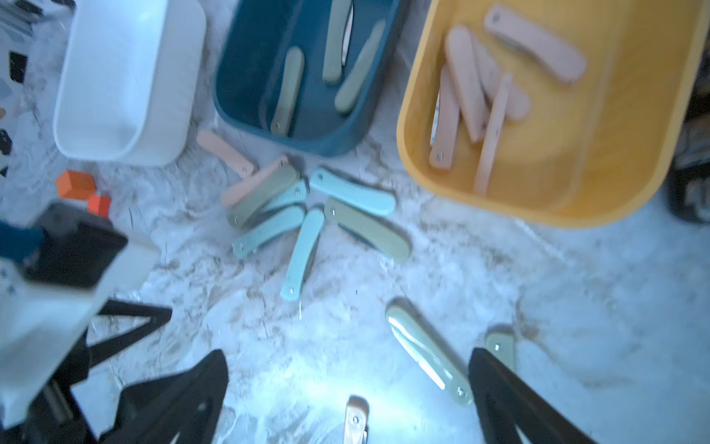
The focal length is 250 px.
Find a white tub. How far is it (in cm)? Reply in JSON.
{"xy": [127, 76], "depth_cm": 37.3}
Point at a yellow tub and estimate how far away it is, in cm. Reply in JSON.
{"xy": [615, 134], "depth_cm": 18.8}
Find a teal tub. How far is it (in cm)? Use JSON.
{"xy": [307, 107], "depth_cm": 28.8}
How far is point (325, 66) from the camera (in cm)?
27.7
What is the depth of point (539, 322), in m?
0.211
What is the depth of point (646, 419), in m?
0.187
